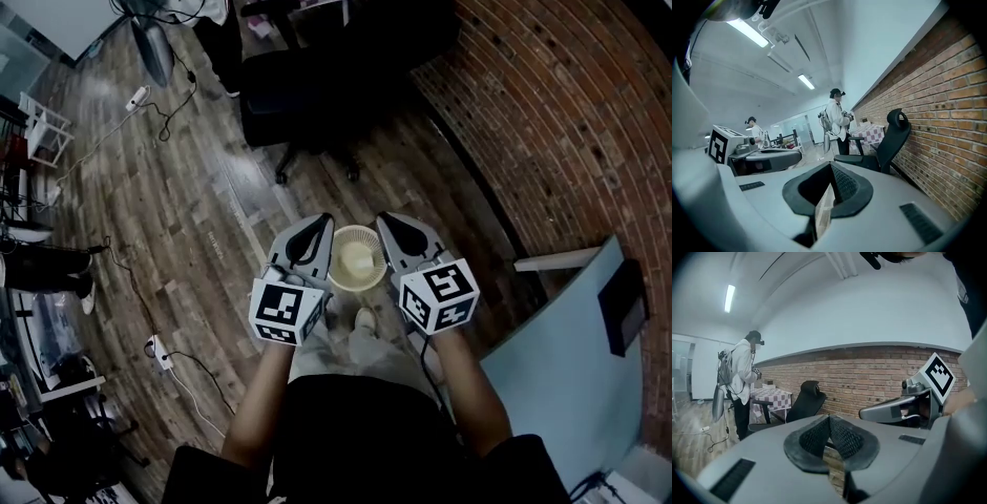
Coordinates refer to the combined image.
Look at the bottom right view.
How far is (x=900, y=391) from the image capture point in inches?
26.40

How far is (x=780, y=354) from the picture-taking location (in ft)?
4.325

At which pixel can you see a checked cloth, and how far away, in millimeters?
[769,396], 936 millimeters

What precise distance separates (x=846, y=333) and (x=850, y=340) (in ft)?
0.351

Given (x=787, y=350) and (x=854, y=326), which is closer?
(x=854, y=326)

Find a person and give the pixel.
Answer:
[742,379]

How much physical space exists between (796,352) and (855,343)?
0.876m

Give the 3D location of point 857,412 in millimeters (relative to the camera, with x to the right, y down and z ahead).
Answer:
(334, 412, 858)

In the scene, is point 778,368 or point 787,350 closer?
point 787,350

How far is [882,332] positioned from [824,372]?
833mm

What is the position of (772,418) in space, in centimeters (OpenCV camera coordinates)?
(-139.3, 99.9, 156.3)

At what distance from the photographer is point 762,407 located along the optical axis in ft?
2.409

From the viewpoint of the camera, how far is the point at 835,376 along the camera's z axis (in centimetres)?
99.6

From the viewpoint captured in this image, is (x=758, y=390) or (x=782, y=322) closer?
(x=758, y=390)

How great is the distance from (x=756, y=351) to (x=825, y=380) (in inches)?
114.84

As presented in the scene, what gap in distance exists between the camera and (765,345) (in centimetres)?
174.8

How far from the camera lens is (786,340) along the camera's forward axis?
1266 millimetres

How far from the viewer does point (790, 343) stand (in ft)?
3.947

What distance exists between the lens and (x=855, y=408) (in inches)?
34.39
